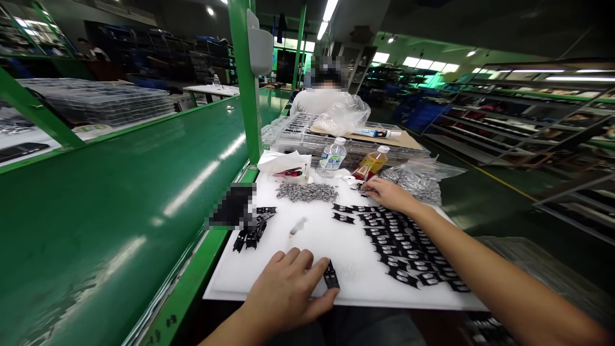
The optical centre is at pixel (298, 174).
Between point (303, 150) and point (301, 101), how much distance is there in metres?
0.728

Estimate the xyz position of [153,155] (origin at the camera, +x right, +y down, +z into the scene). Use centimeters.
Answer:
(-94.1, -16.2, 99.3)

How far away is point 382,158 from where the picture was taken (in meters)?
0.495

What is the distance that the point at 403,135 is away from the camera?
63.7cm

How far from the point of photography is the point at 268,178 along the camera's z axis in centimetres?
49.3

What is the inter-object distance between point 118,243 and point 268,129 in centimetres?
222.1

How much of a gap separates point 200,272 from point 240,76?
1.751ft

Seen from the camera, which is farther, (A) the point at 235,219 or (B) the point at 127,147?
(B) the point at 127,147

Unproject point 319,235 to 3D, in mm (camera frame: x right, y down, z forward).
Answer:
(48, 187, 348)

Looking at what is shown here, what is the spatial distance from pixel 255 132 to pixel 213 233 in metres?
0.370

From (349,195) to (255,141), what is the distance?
1.225ft

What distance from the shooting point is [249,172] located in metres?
0.532

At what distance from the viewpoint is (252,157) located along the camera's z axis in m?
0.517

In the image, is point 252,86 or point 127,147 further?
point 127,147

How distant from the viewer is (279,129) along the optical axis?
585 mm

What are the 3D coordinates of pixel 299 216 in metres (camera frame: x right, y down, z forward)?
(0.003, 0.140, 0.381)

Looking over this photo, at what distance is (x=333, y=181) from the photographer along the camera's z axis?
0.525 metres

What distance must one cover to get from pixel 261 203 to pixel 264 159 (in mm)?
188

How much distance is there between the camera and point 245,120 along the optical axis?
43.9 cm

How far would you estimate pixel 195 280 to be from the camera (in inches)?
10.31
